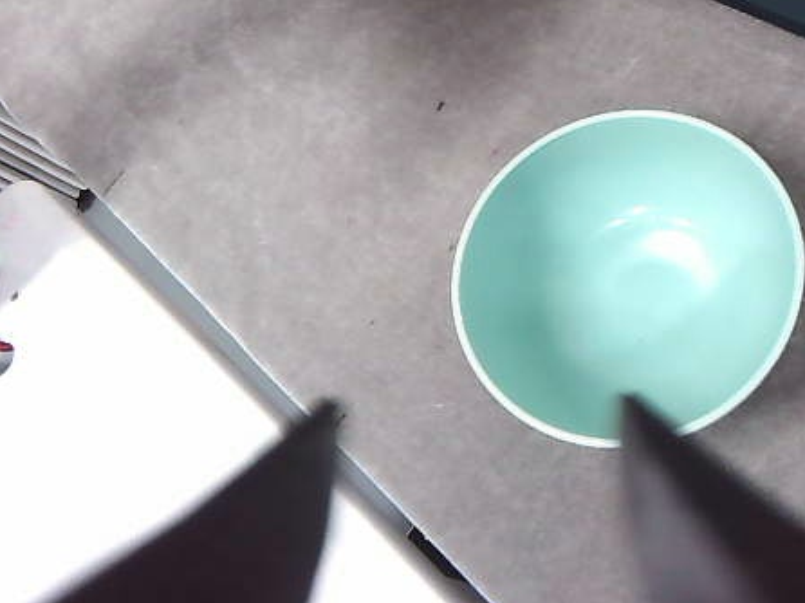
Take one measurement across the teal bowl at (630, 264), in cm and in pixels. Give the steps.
True size ≈ 12.1 cm
Edge pixels: (454, 306), (802, 246)
Apparent size = sqrt((802 - 454)^2 + (306 - 246)^2) = 353 px
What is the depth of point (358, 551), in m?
0.332
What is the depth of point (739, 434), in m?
0.294
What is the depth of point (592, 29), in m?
0.382
